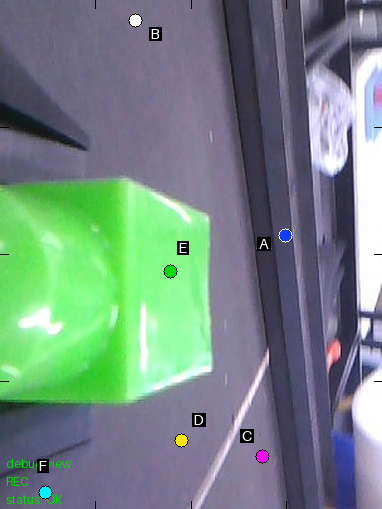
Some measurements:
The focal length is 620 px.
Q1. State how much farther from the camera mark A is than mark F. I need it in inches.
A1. 17.5

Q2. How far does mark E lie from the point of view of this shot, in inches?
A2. 4.4

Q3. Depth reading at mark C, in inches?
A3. 48.1

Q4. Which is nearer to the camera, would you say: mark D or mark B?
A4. mark B

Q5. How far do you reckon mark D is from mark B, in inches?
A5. 22.0

